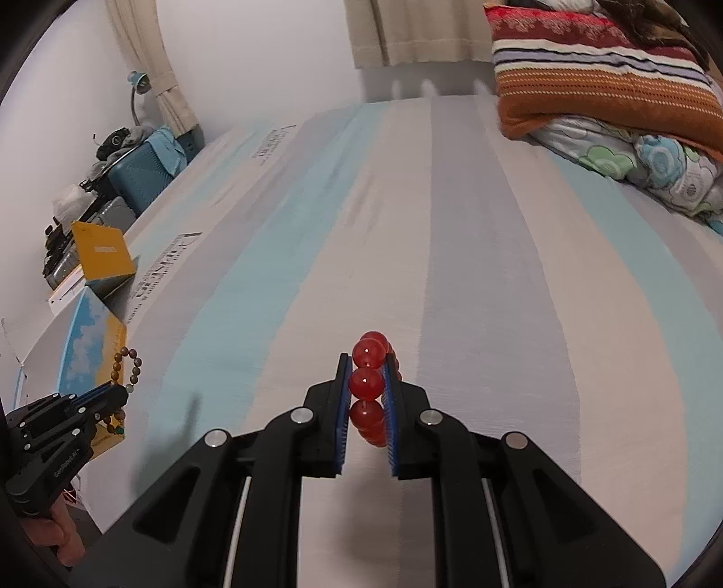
[request] How far does the spot at pixel 422,142 lie from the point of view of this shot?
[reply] About 0.585 meters
[request] Depth reading at the spot at pixel 265,250?
[reply] About 0.405 meters
[request] If I'm looking through this camera, how far away is the spot at pixel 238,392?
[reply] About 0.245 meters
[request] farther from camera: the spot at pixel 275,220 or the spot at pixel 395,320?
[reply] The spot at pixel 275,220
[request] What's the depth to the spot at pixel 542,116?
[reply] About 0.455 meters
[request] What distance is there between the spot at pixel 542,116 and the spot at pixel 422,142?
[reply] About 0.310 meters
[request] Could you estimate how far the spot at pixel 558,134 is from the camera?
[reply] About 0.457 meters
